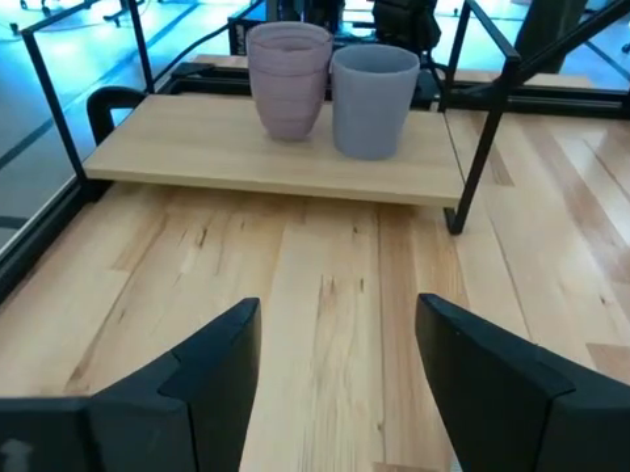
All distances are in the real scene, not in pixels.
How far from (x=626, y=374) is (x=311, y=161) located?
331 mm

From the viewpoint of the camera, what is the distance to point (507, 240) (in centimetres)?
44.7

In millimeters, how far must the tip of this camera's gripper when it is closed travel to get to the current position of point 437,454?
221

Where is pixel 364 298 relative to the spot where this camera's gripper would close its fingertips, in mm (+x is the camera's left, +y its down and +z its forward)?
(-38, 35, 268)

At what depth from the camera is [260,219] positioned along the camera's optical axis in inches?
17.89

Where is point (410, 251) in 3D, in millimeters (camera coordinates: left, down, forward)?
(-94, 15, 428)

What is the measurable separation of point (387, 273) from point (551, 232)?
7.71 inches

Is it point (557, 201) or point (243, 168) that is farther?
point (557, 201)

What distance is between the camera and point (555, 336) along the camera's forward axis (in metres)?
0.355

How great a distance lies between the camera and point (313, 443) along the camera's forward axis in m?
0.279

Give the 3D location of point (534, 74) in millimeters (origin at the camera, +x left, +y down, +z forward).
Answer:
(-326, -242, 645)

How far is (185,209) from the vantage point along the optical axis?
463mm

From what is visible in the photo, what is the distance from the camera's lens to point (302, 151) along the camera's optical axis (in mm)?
477

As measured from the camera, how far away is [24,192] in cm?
178.8

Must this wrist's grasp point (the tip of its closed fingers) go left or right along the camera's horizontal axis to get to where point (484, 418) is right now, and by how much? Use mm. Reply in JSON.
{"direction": "right", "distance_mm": 24}

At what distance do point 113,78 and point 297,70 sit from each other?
9.219ft

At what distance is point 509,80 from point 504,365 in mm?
341

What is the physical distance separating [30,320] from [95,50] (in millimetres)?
3432

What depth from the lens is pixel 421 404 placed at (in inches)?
11.97

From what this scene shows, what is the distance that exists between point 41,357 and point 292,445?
0.204 m

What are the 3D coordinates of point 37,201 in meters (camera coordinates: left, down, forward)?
(1.178, -0.148, 1.744)

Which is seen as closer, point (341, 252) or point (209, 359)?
point (209, 359)

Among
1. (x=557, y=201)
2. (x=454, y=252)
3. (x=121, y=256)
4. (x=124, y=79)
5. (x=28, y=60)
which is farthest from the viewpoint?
(x=28, y=60)

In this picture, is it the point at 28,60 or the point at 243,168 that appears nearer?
the point at 243,168

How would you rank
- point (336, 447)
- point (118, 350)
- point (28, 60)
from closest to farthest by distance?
point (336, 447) < point (118, 350) < point (28, 60)

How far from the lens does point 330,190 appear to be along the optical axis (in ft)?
1.405

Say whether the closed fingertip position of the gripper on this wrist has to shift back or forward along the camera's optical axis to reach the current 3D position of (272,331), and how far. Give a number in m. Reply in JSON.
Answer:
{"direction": "forward", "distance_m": 0.236}
